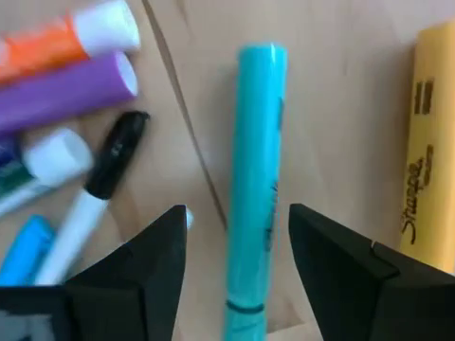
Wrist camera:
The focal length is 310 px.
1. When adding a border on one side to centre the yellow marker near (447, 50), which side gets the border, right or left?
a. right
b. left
a. right
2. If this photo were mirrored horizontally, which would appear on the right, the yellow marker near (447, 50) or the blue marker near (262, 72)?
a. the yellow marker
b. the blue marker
b. the blue marker
